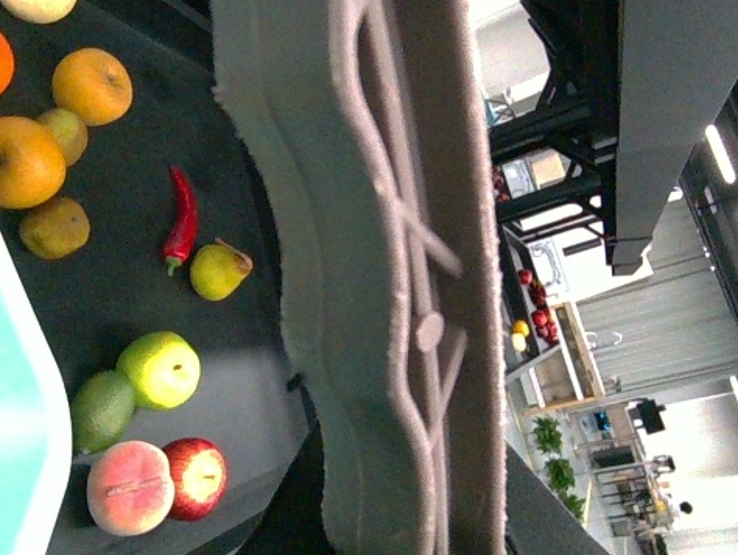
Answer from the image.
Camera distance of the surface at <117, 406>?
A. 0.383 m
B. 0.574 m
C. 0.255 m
B.
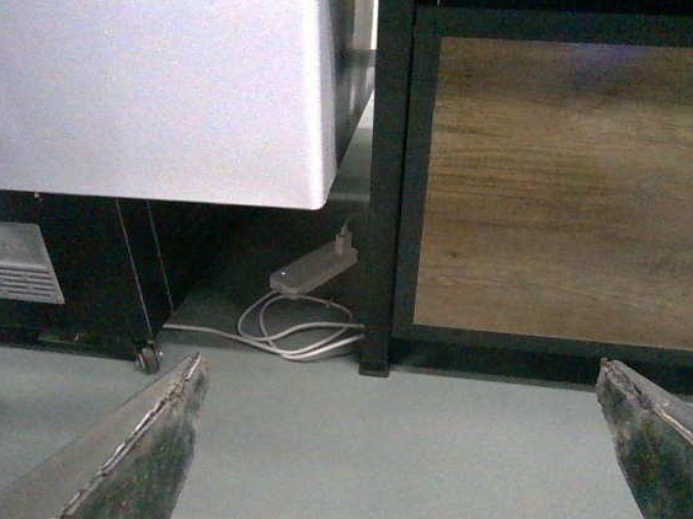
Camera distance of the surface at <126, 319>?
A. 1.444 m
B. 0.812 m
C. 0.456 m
B.
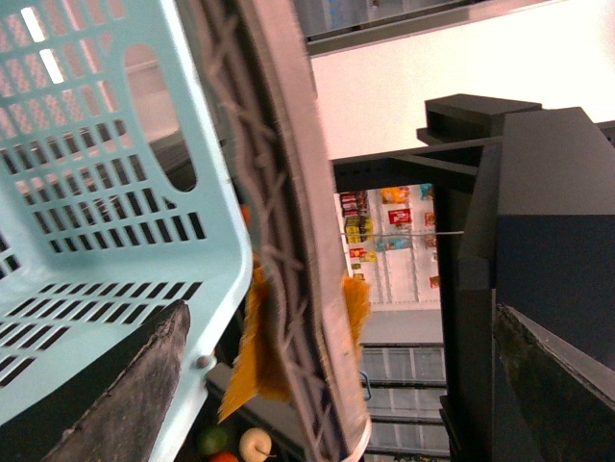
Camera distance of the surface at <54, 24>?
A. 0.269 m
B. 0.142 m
A.
